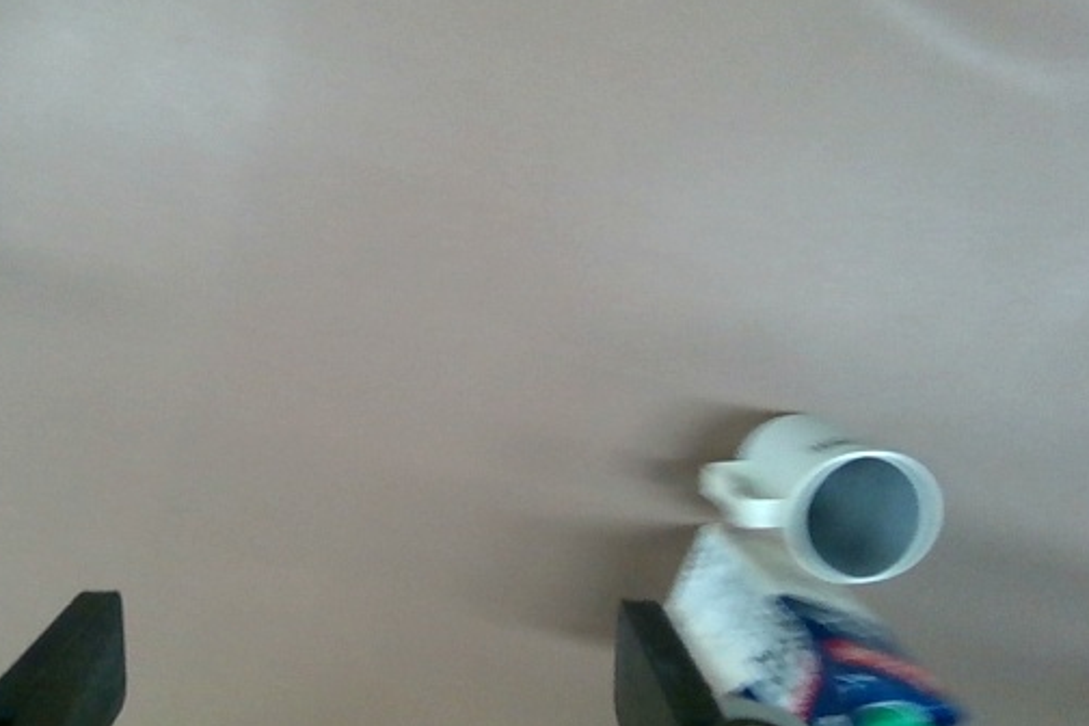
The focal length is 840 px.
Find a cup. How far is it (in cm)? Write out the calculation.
Position in the image: (856, 508)
Edge pixels: (793, 556), (851, 440)
Size in pixels = √((851 − 793)² + (556 − 440)²) = 130 px
Real size ≈ 7.6 cm
Distance from the camera = focal length × real size / size in pixels = 840 × 7.6 / 130 = 49.1 cm
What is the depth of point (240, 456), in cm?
58.5
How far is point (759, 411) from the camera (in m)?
0.577
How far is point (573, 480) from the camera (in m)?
0.586
